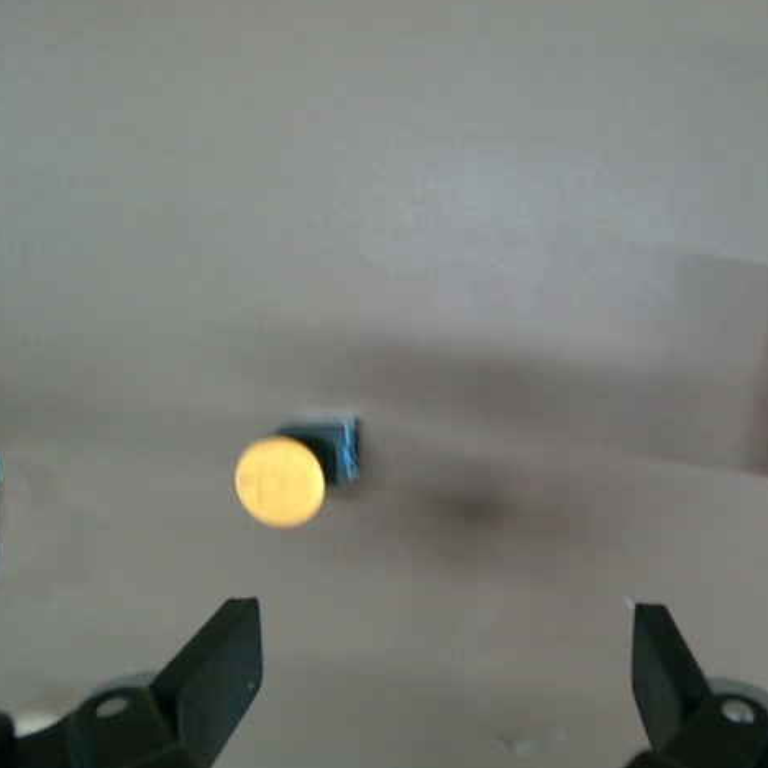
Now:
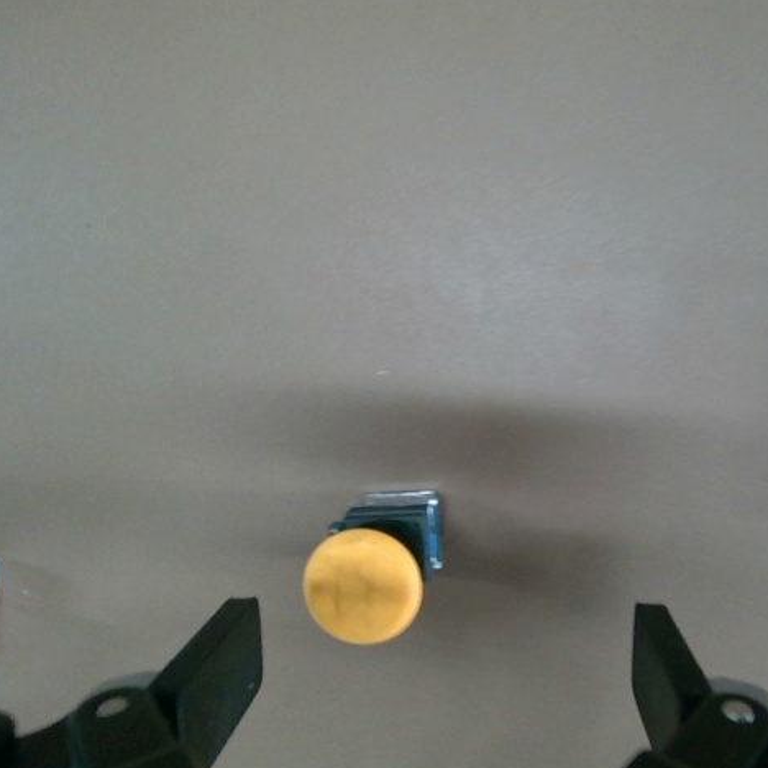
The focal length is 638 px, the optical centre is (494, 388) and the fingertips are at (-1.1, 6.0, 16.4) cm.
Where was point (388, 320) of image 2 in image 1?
[320, 275]
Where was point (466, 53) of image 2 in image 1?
[392, 51]
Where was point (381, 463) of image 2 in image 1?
[311, 390]
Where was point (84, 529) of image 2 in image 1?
[70, 433]
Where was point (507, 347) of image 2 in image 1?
[417, 301]
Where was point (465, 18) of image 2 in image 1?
[391, 20]
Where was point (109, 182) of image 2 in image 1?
[88, 148]
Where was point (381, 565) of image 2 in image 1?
[293, 465]
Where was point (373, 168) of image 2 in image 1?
[311, 147]
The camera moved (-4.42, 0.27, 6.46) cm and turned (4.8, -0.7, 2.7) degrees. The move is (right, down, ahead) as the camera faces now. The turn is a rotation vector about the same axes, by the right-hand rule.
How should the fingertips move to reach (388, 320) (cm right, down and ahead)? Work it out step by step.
Match in image 1: (320, 275)
Lens distortion: small
Corrected for the turn = (320, 275) rotated by (-4.8, 0.7, -2.7) degrees = (326, 338)
Disparity in x = 326 - 388 = -62 px
Pixels from centre = 326 - 494 = -168 px
Depth = (focal length * move right - pixels from centre * move ahead) / disparity = (638 * (-4.42) - (-168) * 6.46) / (-62) = (-2819.96 - (-1085.28)) / (-62) = -1734.68 / (-62) = 28.0 cm
Right of the camera = (x - centre x) * depth / focal length = (388 - 494) * 28.0 / 638 = -4.7 cm
Down from the camera = (y - centre y) * depth / focal length = (320 - 388) * 28.0 / 638 = -3.0 cm
Offset = (right, down, depth) - fingertips = (-4.7, -3.0, 28.0) - (-1.1, 6.0, 16.4) = (-3.6, -9.0, 11.6) cm
Between the fingers? no
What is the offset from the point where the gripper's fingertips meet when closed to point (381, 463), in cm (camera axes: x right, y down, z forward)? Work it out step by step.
Match in image 1: (311, 390)
Lens distortion: small
Corrected for the turn = (311, 390) rotated by (-4.8, 0.7, -2.7) degrees = (320, 452)
Disparity in x = 320 - 381 = -61 px
Pixels from centre = 320 - 494 = -174 px
Depth = (focal length * move right - pixels from centre * move ahead) / disparity = (638 * (-4.42) - (-174) * 6.46) / (-61) = (-2819.96 - (-1124.04)) / (-61) = -1695.92 / (-61) = 27.8 cm
Right of the camera = (x - centre x) * depth / focal length = (381 - 494) * 27.8 / 638 = -4.9 cm
Down from the camera = (y - centre y) * depth / focal length = (463 - 388) * 27.8 / 638 = 3.3 cm
Offset = (right, down, depth) - fingertips = (-4.9, 3.3, 27.8) - (-1.1, 6.0, 16.4) = (-3.8, -2.7, 11.4) cm
Between the fingers? no
